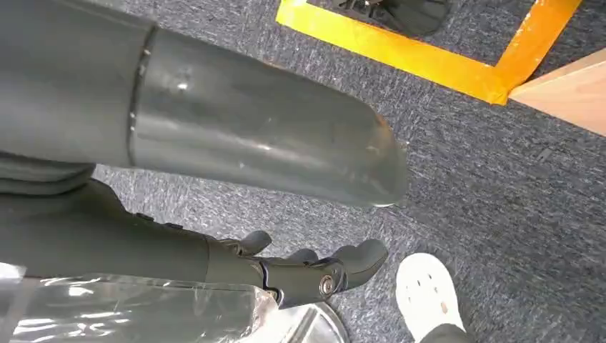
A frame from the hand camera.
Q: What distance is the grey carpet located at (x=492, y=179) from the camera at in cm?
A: roughly 58.2 cm
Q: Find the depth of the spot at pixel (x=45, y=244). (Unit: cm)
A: roughly 12.7 cm
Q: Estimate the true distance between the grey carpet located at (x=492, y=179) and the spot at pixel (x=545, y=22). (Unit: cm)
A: roughly 27.4 cm
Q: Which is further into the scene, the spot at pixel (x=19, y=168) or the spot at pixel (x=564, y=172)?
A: the spot at pixel (x=564, y=172)
